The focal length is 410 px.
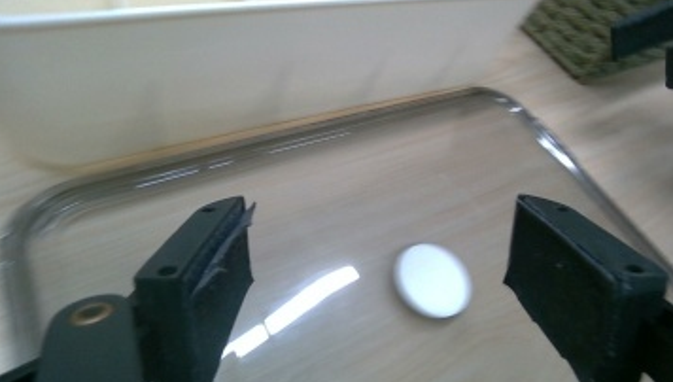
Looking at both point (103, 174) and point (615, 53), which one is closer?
point (103, 174)

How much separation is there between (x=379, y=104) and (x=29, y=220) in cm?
18.2

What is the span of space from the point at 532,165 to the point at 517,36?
0.153 m

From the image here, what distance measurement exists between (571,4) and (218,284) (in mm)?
362

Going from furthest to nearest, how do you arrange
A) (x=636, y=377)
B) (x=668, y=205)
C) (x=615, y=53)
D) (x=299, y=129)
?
(x=668, y=205) > (x=615, y=53) > (x=299, y=129) > (x=636, y=377)

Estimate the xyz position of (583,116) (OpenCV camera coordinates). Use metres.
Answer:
(0.188, -0.057, 0.309)

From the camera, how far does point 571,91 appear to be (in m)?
0.325

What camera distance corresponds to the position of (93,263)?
0.509ft

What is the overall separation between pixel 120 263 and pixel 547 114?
0.944 ft

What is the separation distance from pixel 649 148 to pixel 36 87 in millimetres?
379

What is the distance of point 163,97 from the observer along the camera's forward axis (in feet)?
0.537

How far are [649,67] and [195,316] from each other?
47.8 cm

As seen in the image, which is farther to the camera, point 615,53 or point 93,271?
point 615,53

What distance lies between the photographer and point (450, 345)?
0.572 feet

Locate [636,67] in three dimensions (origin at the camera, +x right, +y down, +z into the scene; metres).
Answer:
(0.278, -0.115, 0.375)

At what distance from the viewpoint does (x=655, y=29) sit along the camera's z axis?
0.239m

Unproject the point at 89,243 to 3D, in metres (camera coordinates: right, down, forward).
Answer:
(-0.096, 0.020, 0.159)

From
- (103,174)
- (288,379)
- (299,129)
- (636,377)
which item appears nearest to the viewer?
(636,377)

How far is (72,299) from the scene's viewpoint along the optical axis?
14.6 cm

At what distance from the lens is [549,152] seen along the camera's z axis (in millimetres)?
271

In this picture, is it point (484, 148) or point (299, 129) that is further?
point (484, 148)

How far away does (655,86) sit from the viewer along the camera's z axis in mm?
369

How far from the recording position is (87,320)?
6.3 cm
